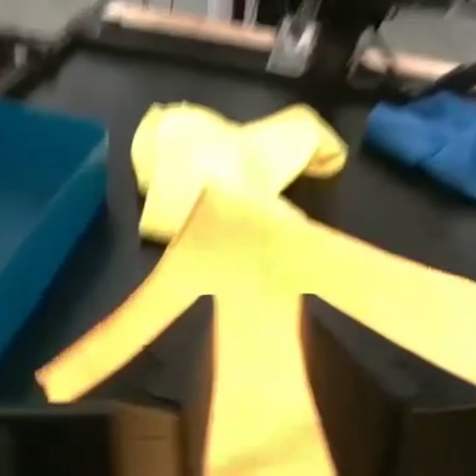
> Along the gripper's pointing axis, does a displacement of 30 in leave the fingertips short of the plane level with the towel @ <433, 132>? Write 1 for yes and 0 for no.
0
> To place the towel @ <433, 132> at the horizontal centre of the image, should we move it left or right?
Left.
